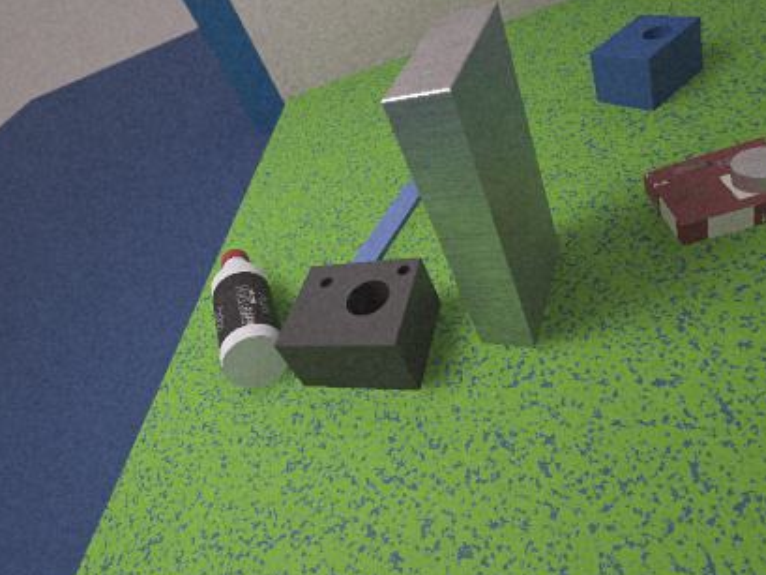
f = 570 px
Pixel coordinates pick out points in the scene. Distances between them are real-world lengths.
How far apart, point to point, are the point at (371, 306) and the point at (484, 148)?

About 18.4 cm.

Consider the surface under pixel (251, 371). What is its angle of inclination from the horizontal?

About 90°.

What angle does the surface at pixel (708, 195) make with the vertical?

About 90°.

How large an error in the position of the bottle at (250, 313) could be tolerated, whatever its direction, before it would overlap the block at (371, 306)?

About 1.1 cm.

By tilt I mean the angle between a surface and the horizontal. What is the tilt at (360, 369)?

About 90°.

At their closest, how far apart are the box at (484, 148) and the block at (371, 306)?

About 4.0 cm.

